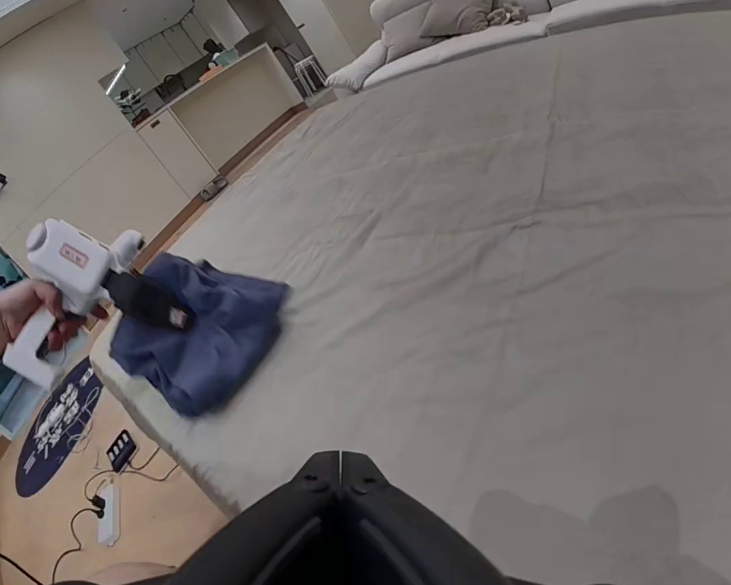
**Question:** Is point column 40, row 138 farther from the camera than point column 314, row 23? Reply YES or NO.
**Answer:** NO

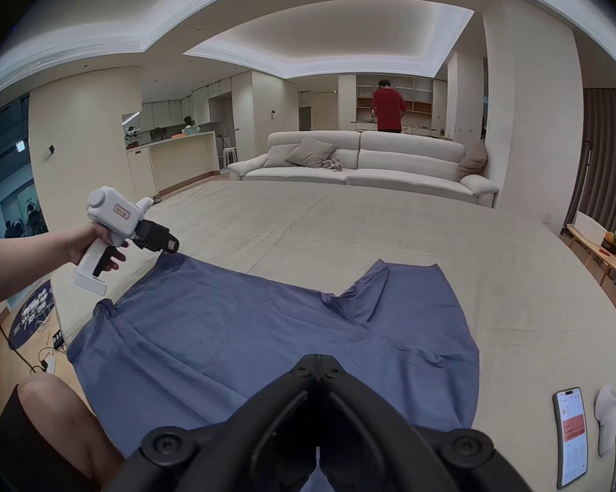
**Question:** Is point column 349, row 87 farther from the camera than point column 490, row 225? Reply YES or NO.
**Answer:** YES

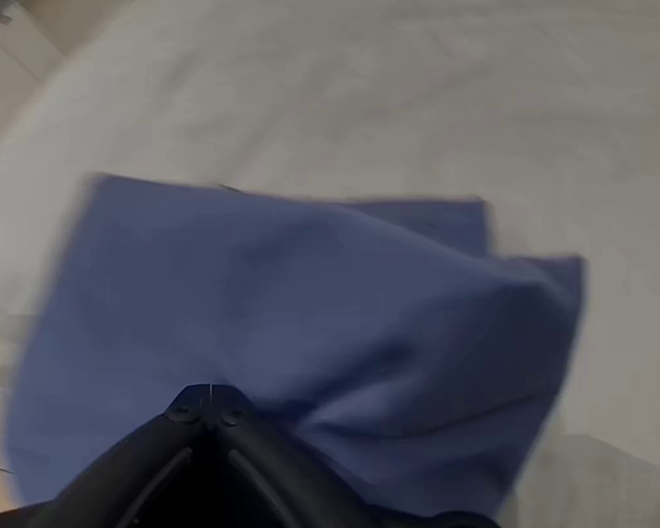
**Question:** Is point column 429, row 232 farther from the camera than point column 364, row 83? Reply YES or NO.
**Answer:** NO

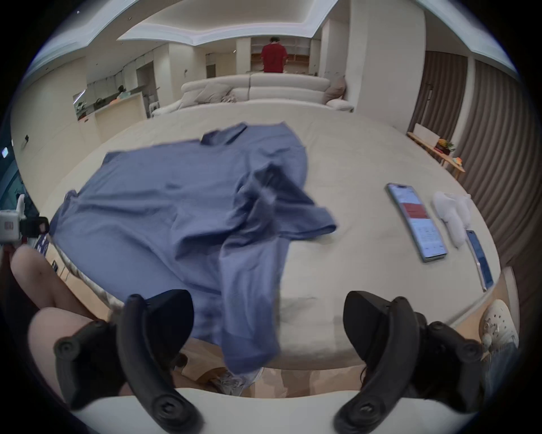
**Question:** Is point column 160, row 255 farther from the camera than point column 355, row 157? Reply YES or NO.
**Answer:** NO

